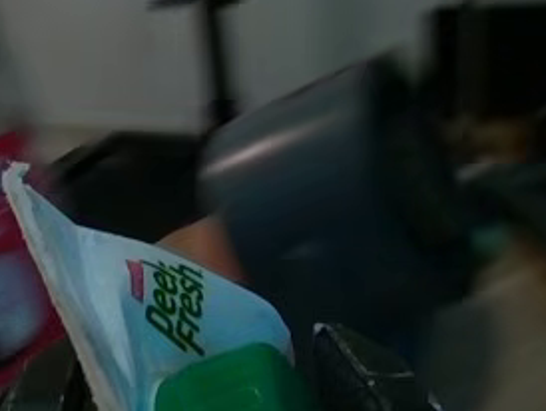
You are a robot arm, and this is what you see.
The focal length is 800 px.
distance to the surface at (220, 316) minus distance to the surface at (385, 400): 2.0 cm
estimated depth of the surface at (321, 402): 9.4 cm
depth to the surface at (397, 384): 8.5 cm
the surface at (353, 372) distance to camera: 8.9 cm
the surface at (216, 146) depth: 46.4 cm
